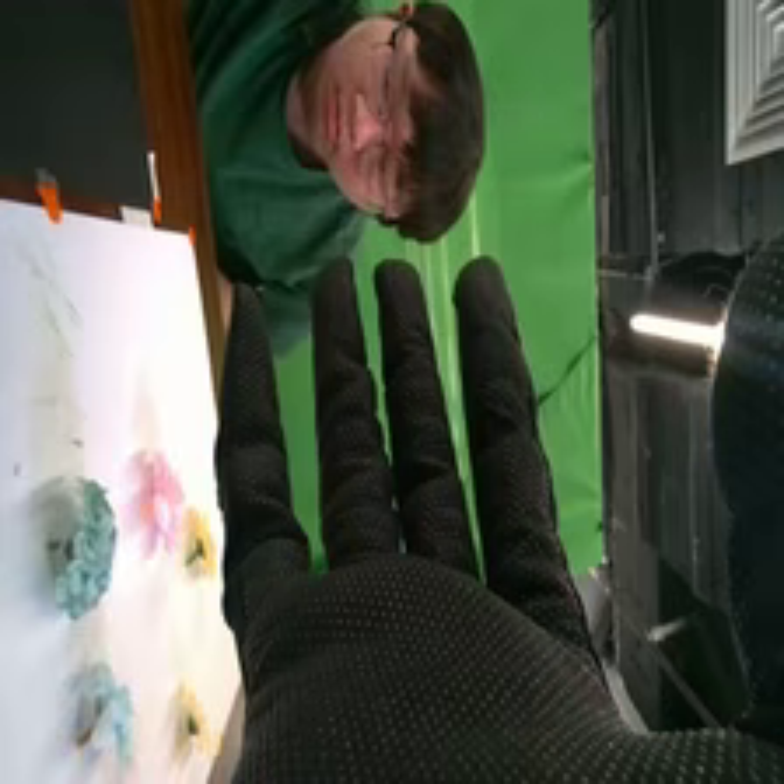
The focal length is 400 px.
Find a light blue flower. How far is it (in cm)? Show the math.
Location: (82, 558)
Edge pixels: (50, 549), (113, 549)
Size in pixels = 113 - 50 = 63 px
Real size ≈ 3.8 cm
Depth = focal length × real size / size in pixels = 400 × 3.8 / 63 = 24.1 cm
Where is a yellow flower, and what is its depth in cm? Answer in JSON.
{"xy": [201, 544], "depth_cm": 38.0}
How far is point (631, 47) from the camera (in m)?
2.401
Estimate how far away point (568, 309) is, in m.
1.477
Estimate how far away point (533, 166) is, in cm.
142.4
